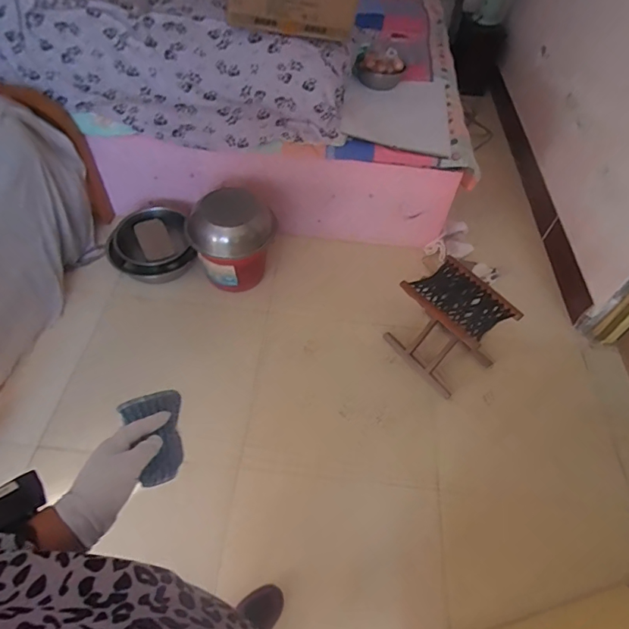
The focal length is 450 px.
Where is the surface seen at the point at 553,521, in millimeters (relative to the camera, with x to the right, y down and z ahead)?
(701, 608, 1324)

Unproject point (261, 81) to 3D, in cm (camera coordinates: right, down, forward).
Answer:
(-17.9, -77.9, 150.8)

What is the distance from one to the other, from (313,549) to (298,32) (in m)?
1.53

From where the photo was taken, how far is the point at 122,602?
0.974ft

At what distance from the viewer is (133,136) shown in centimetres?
164.5

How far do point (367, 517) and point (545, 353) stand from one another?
898mm

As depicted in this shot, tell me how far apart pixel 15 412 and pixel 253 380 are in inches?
28.85

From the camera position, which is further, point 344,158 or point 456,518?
point 344,158

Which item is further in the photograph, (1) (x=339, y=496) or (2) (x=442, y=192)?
(2) (x=442, y=192)

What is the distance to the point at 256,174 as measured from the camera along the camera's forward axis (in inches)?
66.40

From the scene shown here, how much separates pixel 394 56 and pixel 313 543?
169.6cm

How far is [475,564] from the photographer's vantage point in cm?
122.2

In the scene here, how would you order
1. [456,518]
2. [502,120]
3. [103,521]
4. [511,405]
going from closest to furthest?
[103,521]
[456,518]
[511,405]
[502,120]

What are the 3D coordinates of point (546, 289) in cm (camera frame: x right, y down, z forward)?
(94.3, -10.0, 183.8)

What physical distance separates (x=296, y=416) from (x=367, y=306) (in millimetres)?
517

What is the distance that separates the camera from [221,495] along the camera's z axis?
1303 mm

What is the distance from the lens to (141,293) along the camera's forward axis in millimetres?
1683

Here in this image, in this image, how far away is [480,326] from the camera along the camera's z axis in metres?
1.35

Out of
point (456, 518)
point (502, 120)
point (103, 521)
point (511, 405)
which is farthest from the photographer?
point (502, 120)

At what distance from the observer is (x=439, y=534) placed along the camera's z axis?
3.955 ft

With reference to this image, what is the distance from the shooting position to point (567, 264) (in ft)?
5.93

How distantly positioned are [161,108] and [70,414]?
1.05 metres

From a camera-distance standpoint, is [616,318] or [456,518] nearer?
[456,518]
